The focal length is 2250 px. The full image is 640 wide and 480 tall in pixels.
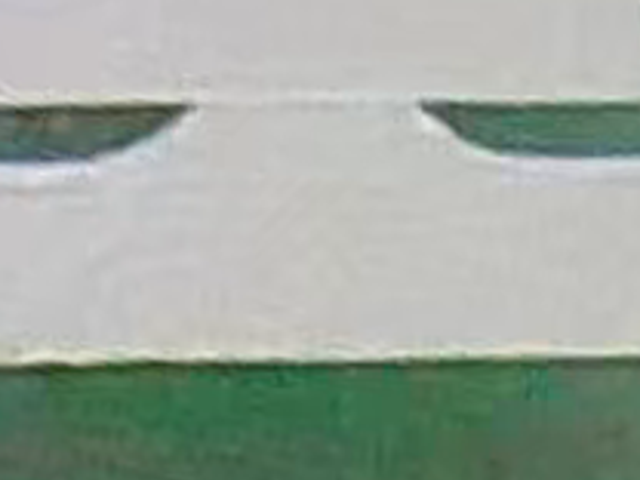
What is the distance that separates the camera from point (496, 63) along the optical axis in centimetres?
104.4

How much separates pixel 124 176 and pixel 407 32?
0.572ft

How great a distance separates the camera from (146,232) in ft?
3.09

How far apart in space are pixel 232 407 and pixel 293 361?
3.8 centimetres

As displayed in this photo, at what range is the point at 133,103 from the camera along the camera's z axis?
101.6cm

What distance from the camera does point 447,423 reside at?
865 millimetres

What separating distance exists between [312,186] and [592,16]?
7.51 inches

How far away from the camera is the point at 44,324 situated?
0.90 m

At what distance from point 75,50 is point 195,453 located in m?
0.27

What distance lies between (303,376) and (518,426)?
88 mm

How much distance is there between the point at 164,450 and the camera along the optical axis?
0.85 m

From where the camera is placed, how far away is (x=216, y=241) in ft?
3.07

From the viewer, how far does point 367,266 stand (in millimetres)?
928

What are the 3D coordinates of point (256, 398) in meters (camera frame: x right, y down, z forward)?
(-0.024, 0.061, 0.877)

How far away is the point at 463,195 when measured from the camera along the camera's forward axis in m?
0.96

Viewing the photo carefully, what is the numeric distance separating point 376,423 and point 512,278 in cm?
9.7

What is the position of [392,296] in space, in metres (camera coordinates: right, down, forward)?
(0.029, 0.023, 0.916)

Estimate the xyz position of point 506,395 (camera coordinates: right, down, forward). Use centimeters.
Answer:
(7.3, 6.1, 88.0)
